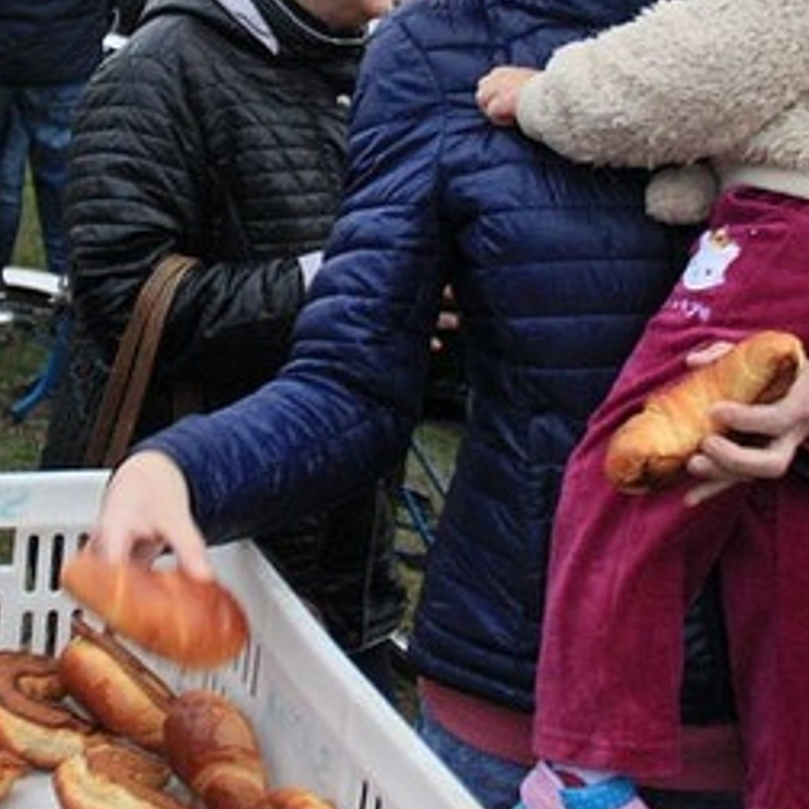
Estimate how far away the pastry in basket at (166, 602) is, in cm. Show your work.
Edge pixels: (63, 589), (249, 631)
True size ~ 16.9 cm
Size in pixels = sqrt((249 - 63)**2 + (631 - 589)**2) = 191 px
Focal length ~ 1830 px
Depth = focal length * true size / size in pixels = 1830 * 16.9 / 191 = 161.9 cm
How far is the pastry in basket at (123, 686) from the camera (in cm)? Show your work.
Edge pixels: (62, 648), (164, 742)
True size ~ 15.2 cm
Size in pixels = sqrt((164 - 62)**2 + (742 - 648)**2) = 139 px
Depth = focal length * true size / size in pixels = 1830 * 15.2 / 139 = 200.1 cm
